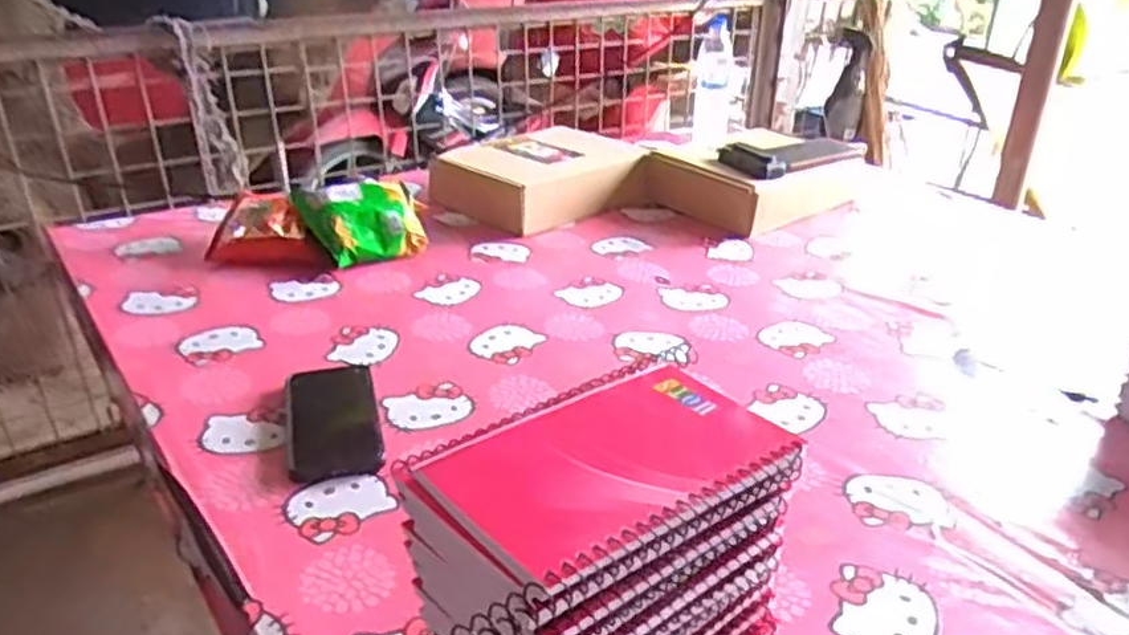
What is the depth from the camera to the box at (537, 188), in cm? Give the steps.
Opposite edges: (428, 201), (649, 150)
True size across the line of sight ≈ 33.4 cm
Apparent size = √((649 − 428)² + (201 − 150)²) = 227 px
Focal length ≈ 870 px
Distance from the camera = focal length × true size ÷ apparent size = 870 × 33.4 ÷ 227 = 128.0 cm
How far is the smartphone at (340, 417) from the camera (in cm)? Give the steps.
Opposite edges: (335, 366), (335, 479)
True size across the line of sight ≈ 9.9 cm
Apparent size = 479 − 366 = 113 px
Distance from the camera = focal length × true size ÷ apparent size = 870 × 9.9 ÷ 113 = 76.2 cm
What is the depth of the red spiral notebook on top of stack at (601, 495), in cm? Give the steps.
Opposite edges: (402, 477), (802, 441)
True size across the line of sight ≈ 15.4 cm
Apparent size = √((802 − 402)² + (477 − 441)²) = 402 px
Distance from the camera = focal length × true size ÷ apparent size = 870 × 15.4 ÷ 402 = 33.3 cm
